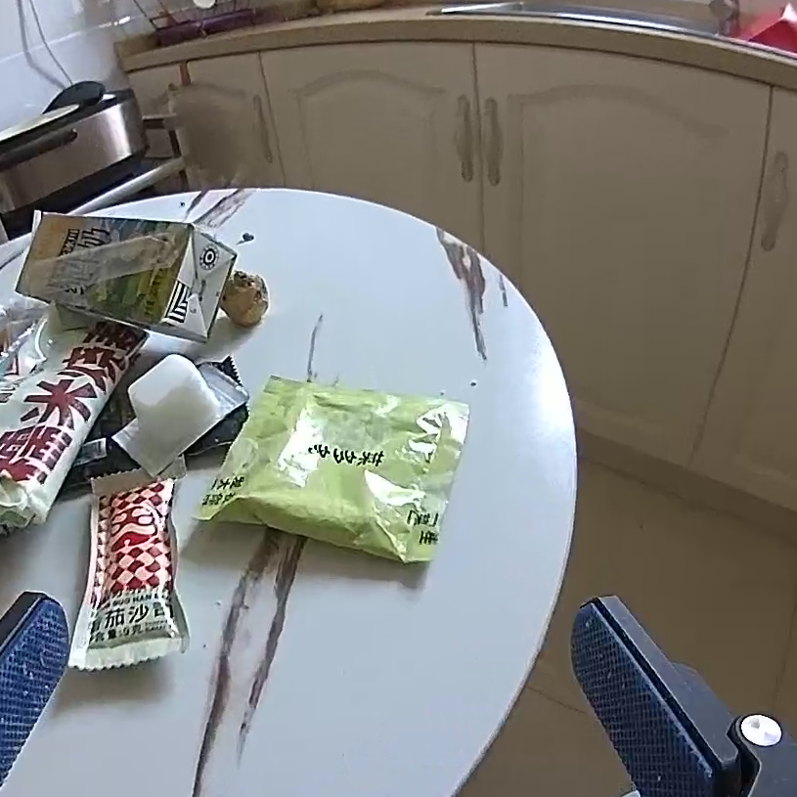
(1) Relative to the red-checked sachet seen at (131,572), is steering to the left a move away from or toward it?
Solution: toward
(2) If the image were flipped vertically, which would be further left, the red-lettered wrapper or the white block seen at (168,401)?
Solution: the red-lettered wrapper
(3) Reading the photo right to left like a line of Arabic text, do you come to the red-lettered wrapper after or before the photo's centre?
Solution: after
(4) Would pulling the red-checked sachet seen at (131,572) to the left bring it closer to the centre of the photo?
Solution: no
